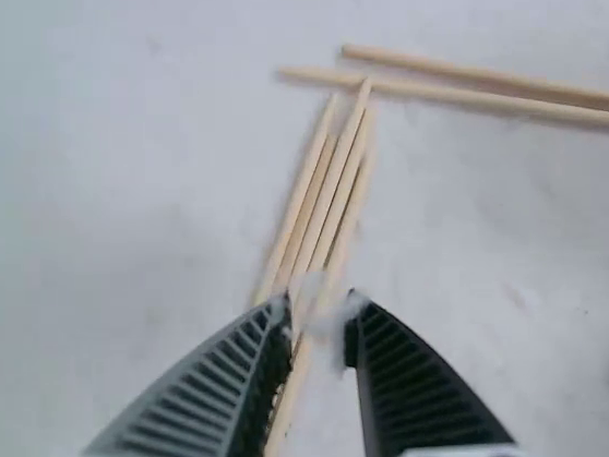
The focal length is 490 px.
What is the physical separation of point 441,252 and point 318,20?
0.12 metres

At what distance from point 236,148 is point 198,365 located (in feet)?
0.44

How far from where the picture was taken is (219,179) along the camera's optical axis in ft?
0.71

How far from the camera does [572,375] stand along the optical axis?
0.629ft

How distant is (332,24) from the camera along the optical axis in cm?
21.8

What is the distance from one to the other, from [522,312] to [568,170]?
0.201 feet

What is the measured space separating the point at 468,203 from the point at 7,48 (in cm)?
22.4

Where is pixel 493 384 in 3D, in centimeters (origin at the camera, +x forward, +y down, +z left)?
(19.5, 6.2, -7.5)

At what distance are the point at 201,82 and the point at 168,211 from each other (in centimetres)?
6.0

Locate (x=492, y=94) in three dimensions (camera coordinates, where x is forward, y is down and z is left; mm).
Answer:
(206, -57, -80)

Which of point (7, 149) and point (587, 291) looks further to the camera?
point (7, 149)

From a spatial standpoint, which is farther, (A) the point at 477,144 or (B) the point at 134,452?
(A) the point at 477,144

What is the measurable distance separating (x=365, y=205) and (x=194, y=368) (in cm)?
12.4

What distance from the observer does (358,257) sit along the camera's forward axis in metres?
0.21

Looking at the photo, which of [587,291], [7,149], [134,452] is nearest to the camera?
[134,452]

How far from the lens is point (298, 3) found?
0.22 m

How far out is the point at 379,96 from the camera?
212mm

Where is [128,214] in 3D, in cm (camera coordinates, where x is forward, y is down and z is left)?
(22.0, -0.6, 7.8)

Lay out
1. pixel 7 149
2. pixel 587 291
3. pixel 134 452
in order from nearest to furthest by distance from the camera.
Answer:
pixel 134 452
pixel 587 291
pixel 7 149

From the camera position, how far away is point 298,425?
203 millimetres

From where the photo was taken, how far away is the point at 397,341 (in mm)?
108

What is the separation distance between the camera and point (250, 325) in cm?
11.4
